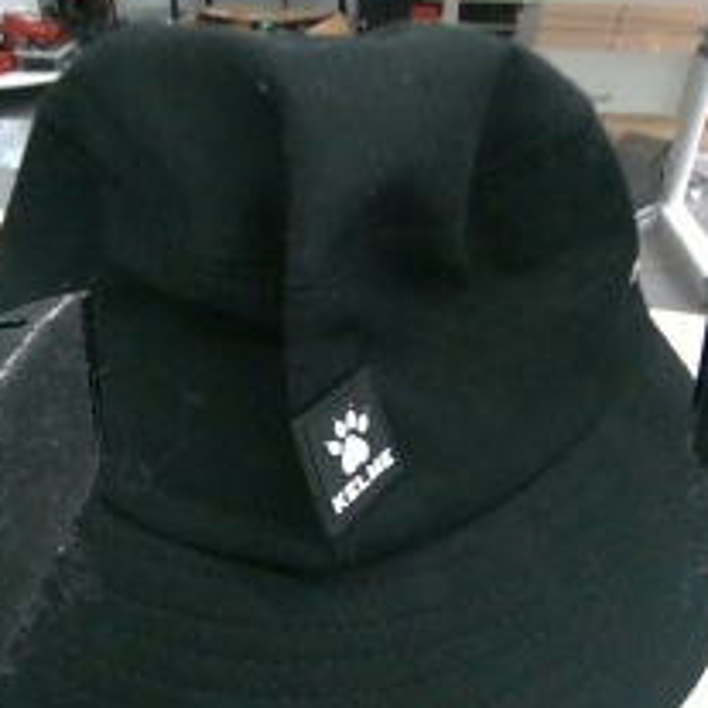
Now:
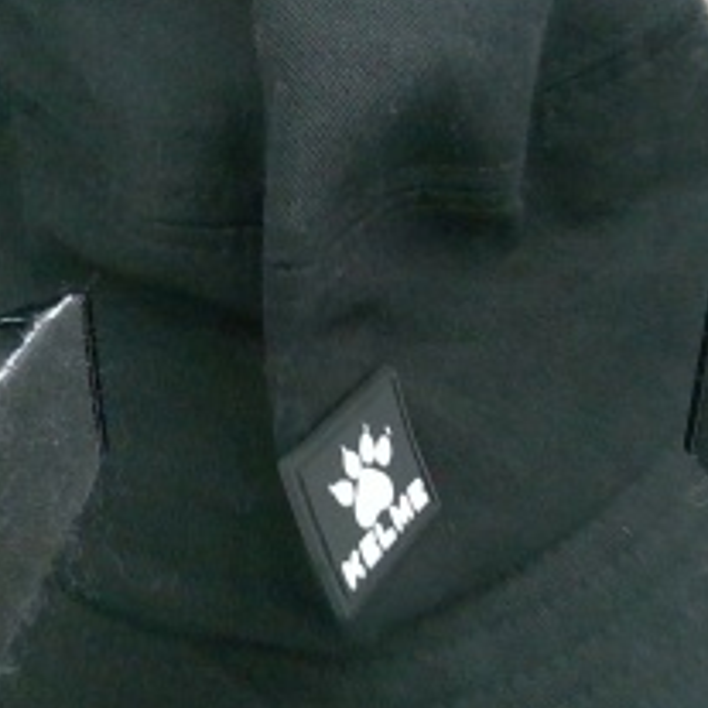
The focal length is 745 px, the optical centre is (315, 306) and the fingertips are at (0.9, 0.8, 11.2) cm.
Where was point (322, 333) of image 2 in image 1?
[322, 336]
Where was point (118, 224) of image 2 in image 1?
[177, 262]
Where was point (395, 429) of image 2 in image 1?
[371, 409]
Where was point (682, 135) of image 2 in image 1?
[587, 209]
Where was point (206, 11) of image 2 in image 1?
[249, 124]
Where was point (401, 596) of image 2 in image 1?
[374, 530]
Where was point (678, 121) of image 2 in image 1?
[583, 199]
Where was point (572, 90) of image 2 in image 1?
[502, 178]
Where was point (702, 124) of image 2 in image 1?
[601, 202]
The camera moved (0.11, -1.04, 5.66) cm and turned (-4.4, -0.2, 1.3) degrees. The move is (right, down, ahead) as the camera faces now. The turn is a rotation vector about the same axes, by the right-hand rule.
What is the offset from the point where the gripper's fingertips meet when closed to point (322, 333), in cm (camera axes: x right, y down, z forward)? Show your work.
Same point in image 1: (322, 336)
Lens distortion: small
Without the rotation = (322, 336) rotated by (4.4, 0.2, -1.3) degrees = (325, 279)
Disparity in y = 279 − 333 = -54 px
Pixels from centre = 279 − 306 = -27 px
Depth = (focal length × move down − pixels from centre × move ahead) / disparity = (745 × (-1.04) − (-27) × 5.66) / (-54) = (-774.8 − (-152.82)) / (-54) = -621.98 / (-54) = 11.5 cm
Right of the camera = (x − centre x) × depth / focal length = (322 − 315) × 11.5 / 745 = 0.1 cm
Down from the camera = (y − centre y) × depth / focal length = (333 − 306) × 11.5 / 745 = 0.4 cm
Offset = (right, down, depth) − fingertips = (0.1, 0.4, 11.5) − (0.9, 0.8, 11.2) = (-0.8, -0.4, 0.3) cm
Is that point where the fingertips would close? yes
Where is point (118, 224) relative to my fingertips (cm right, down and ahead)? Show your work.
Same point in image 1: (177, 262)
Lens distortion: small
Without the rotation = (177, 262) rotated by (4.4, 0.2, -1.3) degrees = (177, 207)
Disparity in x = 177 − 118 = 59 px
Pixels from centre = 177 − 315 = -138 px
Depth = (focal length × move right − pixels from centre × move ahead) / disparity = (745 × 0.11 − (-138) × 5.66) / 59 = (81.95 − (-781.08)) / 59 = 863.03 / 59 = 14.6 cm
Right of the camera = (x − centre x) × depth / focal length = (118 − 315) × 14.6 / 745 = -3.9 cm
Down from the camera = (y − centre y) × depth / focal length = (224 − 306) × 14.6 / 745 = -1.6 cm
Offset = (right, down, depth) − fingertips = (-3.9, -1.6, 14.6) − (0.9, 0.8, 11.2) = (-4.8, -2.4, 3.4) cm
Is that point where the fingertips would close? no
